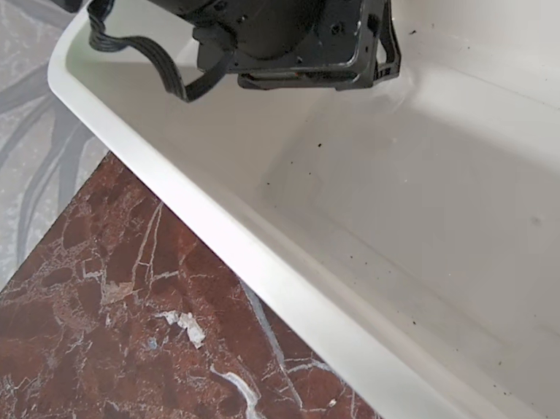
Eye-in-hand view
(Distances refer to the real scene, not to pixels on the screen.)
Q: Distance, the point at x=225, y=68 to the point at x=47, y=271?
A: The point at x=225, y=68 and the point at x=47, y=271 are 0.341 m apart.
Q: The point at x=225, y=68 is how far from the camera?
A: Measured from the camera, the point at x=225, y=68 is 0.236 m away.
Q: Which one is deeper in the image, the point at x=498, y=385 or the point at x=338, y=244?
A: Depth comparison of the point at x=338, y=244 and the point at x=498, y=385: the farther is the point at x=338, y=244.
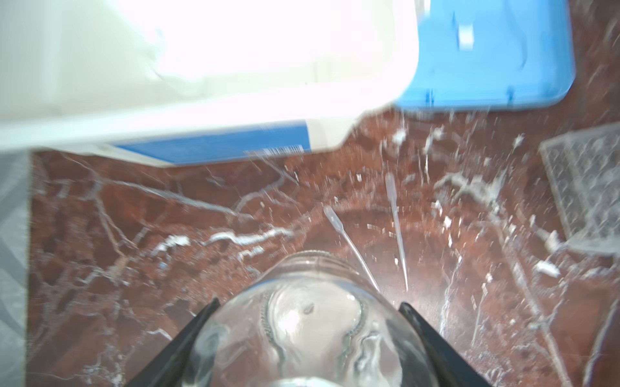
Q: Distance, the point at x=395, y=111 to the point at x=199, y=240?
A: The point at x=395, y=111 and the point at x=199, y=240 are 0.321 m apart.
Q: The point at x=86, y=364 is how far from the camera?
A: Measured from the camera, the point at x=86, y=364 is 0.293 m away.
